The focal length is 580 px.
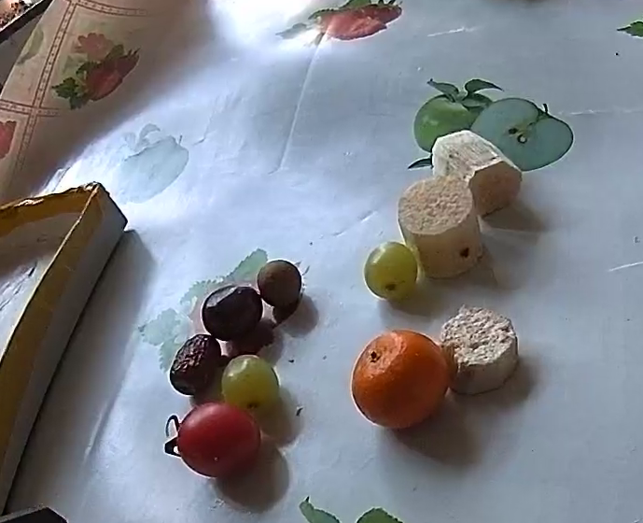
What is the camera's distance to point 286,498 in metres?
0.20

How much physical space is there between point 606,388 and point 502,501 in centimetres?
5.7

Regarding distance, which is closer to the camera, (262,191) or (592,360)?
(592,360)

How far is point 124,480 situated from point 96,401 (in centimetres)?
5.8

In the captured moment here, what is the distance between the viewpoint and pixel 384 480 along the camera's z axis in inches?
7.56

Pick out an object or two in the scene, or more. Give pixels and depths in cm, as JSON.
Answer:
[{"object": "red tomato", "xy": [217, 438], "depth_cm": 20.6}]

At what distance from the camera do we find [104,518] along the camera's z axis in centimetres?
22.5

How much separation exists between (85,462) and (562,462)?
0.713ft

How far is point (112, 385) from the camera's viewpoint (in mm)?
284

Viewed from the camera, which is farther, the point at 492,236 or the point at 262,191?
the point at 262,191

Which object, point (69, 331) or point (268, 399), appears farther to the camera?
point (69, 331)

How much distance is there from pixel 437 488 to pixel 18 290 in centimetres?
34.6

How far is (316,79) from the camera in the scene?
1.298 ft

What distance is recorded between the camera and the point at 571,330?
210 mm

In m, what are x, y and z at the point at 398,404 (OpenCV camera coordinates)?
(0.026, 0.049, 0.191)

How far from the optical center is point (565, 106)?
30.9 cm

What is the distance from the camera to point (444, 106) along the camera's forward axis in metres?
0.34

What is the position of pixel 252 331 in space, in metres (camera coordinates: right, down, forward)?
(-0.032, 0.032, 0.266)
